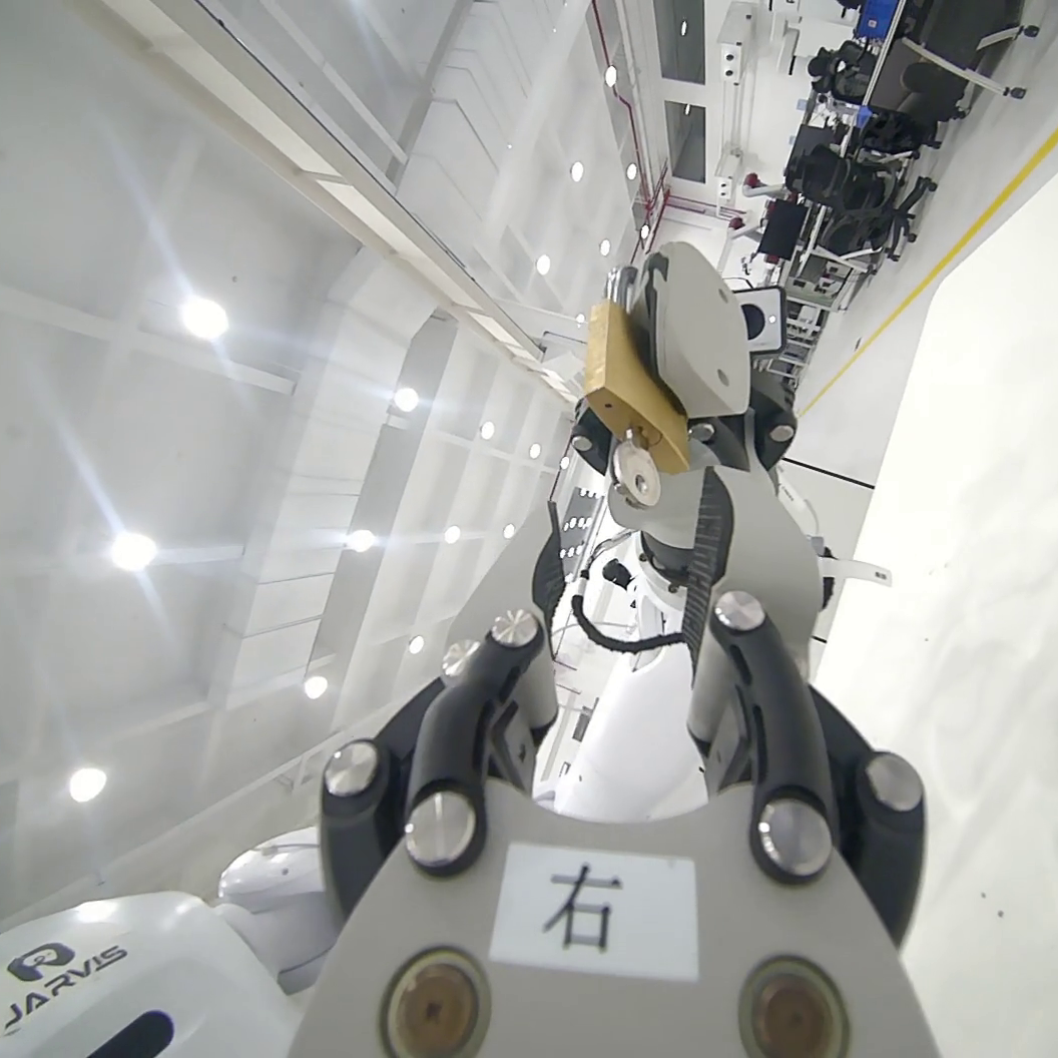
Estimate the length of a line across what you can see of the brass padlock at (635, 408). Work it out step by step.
Physical size ≈ 6.2 cm
Endpoints: (589, 328), (672, 473)
Size in the image = √((672 − 589)² + (473 − 328)²) = 167 px
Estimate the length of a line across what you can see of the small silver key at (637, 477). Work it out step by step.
Physical size ≈ 2.5 cm
Endpoints: (614, 451), (659, 501)
Size in the image = √((659 − 614)² + (501 − 451)²) = 67 px
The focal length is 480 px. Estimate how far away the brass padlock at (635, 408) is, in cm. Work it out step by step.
Distance from the camera = focal length × physical size / size in the image = 480 × 6.2 / 167 = 17.8 cm
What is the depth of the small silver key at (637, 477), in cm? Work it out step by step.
Distance from the camera = focal length × physical size / size in the image = 480 × 2.5 / 67 = 17.9 cm
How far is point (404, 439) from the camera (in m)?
5.012
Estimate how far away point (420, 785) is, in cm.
6.8
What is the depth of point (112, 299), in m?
2.480
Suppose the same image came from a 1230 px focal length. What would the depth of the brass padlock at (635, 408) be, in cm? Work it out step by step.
Distance from the camera = focal length × physical size / size in the image = 1230 × 6.2 / 167 = 45.7 cm
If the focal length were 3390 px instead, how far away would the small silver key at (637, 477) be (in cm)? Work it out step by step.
Distance from the camera = focal length × physical size / size in the image = 3390 × 2.5 / 67 = 126.5 cm
